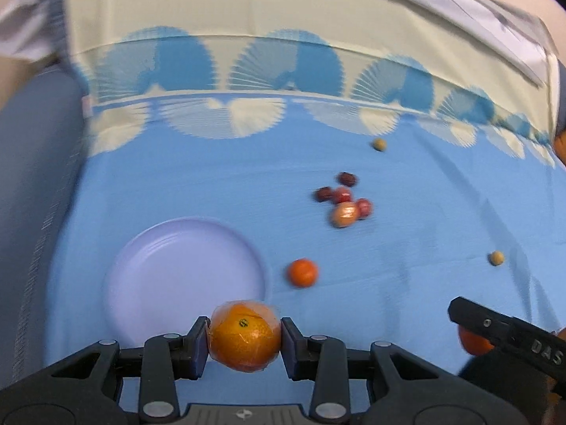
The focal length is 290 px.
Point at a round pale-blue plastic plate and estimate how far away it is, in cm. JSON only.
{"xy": [177, 271], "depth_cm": 37.0}
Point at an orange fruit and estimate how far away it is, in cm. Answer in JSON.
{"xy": [302, 271], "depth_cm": 35.9}
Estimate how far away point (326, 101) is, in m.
0.610
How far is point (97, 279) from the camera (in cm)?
35.9
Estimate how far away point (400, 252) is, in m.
0.402
